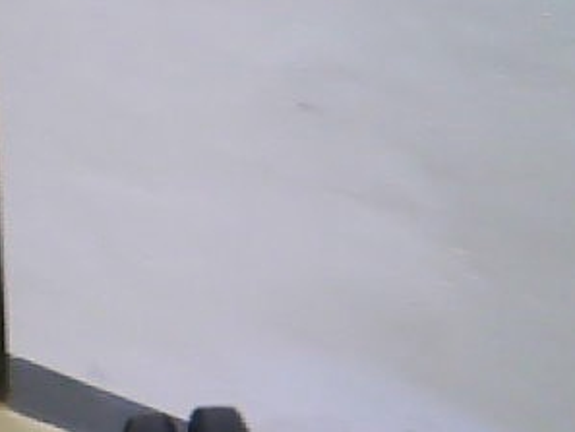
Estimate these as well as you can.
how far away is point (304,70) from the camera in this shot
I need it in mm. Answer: 1078 mm.
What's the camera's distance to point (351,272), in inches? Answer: 45.8 in.
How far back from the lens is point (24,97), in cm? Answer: 98.8 cm.
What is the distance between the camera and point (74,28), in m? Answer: 0.947 m.
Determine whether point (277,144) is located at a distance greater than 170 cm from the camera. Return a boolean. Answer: False
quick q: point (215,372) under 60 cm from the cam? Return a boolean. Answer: False
